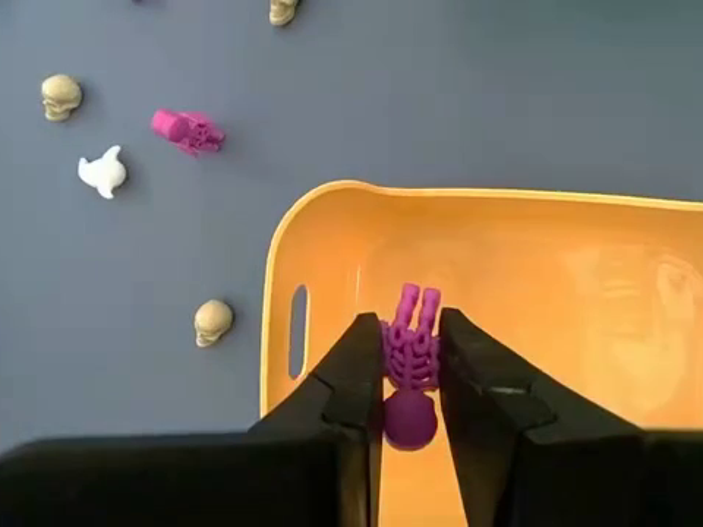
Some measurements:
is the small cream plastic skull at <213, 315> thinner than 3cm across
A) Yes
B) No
A
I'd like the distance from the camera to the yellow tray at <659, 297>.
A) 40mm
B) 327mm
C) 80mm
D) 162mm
D
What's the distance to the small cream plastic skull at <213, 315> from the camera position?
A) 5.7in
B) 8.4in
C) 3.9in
B
